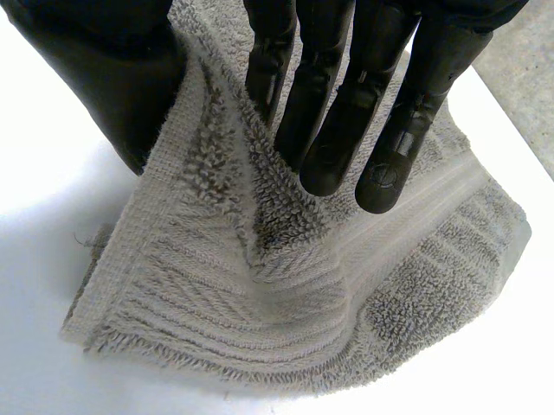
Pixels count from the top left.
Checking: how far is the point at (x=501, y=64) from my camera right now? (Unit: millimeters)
549 millimeters

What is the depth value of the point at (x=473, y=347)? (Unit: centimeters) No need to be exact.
21 centimeters

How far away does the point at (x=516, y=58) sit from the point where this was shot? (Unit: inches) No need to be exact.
21 inches

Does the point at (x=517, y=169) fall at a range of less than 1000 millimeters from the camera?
yes

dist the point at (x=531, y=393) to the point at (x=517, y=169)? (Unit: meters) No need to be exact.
0.34 meters

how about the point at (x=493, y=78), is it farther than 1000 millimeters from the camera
no

